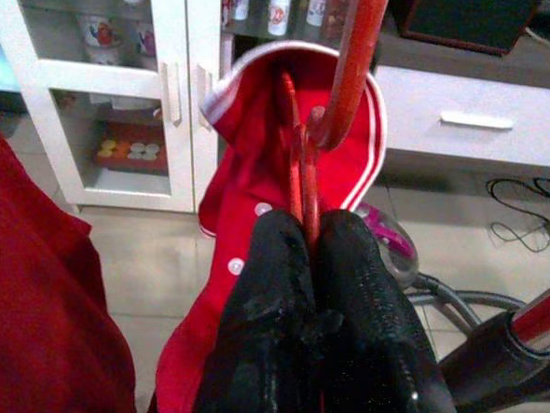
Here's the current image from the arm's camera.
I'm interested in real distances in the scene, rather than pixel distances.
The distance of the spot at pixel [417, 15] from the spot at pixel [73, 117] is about 31 in.
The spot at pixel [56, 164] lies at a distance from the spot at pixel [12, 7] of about 14 in.
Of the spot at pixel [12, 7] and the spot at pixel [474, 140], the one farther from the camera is the spot at pixel [474, 140].
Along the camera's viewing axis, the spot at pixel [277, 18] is 30 in out.
